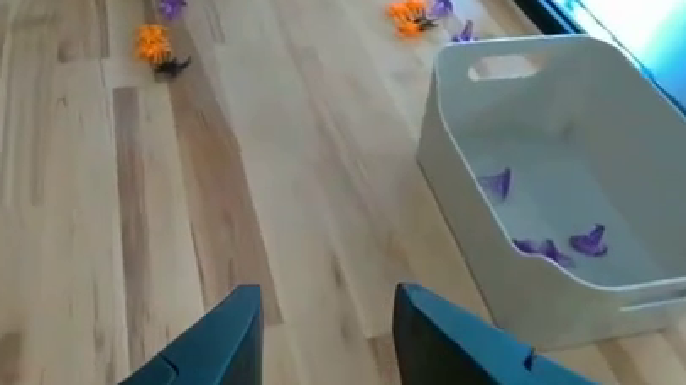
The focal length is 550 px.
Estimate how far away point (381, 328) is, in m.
0.321
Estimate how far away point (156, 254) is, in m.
0.343
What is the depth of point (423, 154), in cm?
39.7
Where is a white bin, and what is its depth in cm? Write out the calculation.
Position in the image: (614, 164)
Opposite edges: (525, 39), (668, 323)
Span in the image = √((668 − 525)² + (323 − 39)²) = 318 px
True span ≈ 20.1 cm
Distance from the camera = focal length × true span / span in the image = 550 × 20.1 / 318 = 34.8 cm
